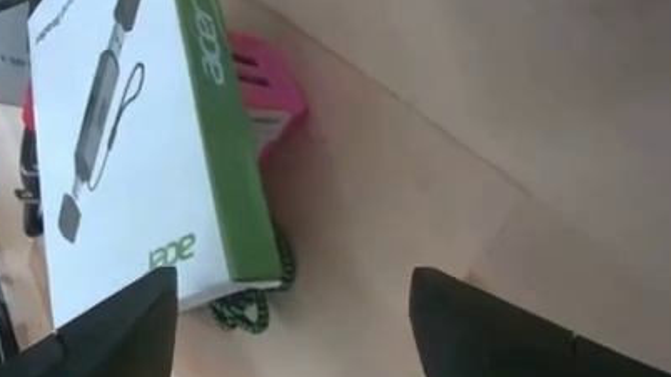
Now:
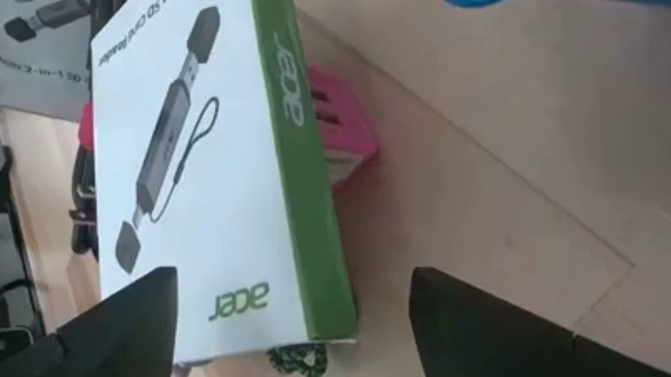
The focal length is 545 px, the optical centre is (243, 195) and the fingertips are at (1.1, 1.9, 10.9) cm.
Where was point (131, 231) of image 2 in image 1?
[71, 202]
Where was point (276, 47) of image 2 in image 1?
[194, 10]
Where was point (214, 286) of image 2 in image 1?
[147, 243]
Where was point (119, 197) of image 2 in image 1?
[59, 171]
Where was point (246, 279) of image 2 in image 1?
[175, 233]
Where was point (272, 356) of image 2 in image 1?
[215, 313]
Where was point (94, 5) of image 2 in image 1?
out of view
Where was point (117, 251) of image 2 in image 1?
[60, 223]
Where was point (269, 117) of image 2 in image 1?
[188, 77]
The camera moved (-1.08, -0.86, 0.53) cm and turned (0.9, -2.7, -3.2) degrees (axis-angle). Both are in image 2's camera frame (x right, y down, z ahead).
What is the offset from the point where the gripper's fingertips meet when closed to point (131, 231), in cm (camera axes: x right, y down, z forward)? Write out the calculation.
Same point in image 1: (71, 202)
Lens distortion: small
Corrected for the turn = (71, 202) rotated by (-0.9, 2.7, 3.2) degrees = (98, 202)
Shift in x = 98 − 131 = -33 px
Pixels from centre = 98 − 243 = -145 px
Depth = (focal length × move right − pixels from centre × move ahead) ÷ shift = (545 × (-1.08) − (-145) × 0.53) ÷ (-33) = (-588.6 − (-76.85)) ÷ (-33) = -511.75 ÷ (-33) = 15.5 cm
Right of the camera = (x − centre x) × depth ÷ focal length = (131 − 243) × 15.5 ÷ 545 = -3.2 cm
Down from the camera = (y − centre y) × depth ÷ focal length = (231 − 195) × 15.5 ÷ 545 = 1.0 cm
From the fingertips = (right, down, depth) − fingertips = (-3.2, 1.0, 15.5) − (1.1, 1.9, 10.9) = (-4.3, -0.9, 4.6) cm
If I closed now, would that point be between the fingertips? no
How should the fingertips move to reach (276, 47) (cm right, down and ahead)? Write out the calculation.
Same point in image 1: (194, 10)
Lens distortion: small
Corrected for the turn = (194, 10) rotated by (-0.9, 2.7, 3.2) degrees = (230, 18)
Shift in x = 230 − 276 = -46 px
Pixels from centre = 230 − 243 = -13 px
Depth = (focal length × move right − pixels from centre × move ahead) ÷ shift = (545 × (-1.08) − (-13) × 0.53) ÷ (-46) = (-588.6 − (-6.89)) ÷ (-46) = -581.71 ÷ (-46) = 12.6 cm
Right of the camera = (x − centre x) × depth ÷ focal length = (276 − 243) × 12.6 ÷ 545 = 0.8 cm
Down from the camera = (y − centre y) × depth ÷ focal length = (47 − 195) × 12.6 ÷ 545 = -3.4 cm
From the fingertips = (right, down, depth) − fingertips = (0.8, -3.4, 12.6) − (1.1, 1.9, 10.9) = (-0.3, -5.3, 1.7) cm
If I closed now, would that point be between the fingertips? no
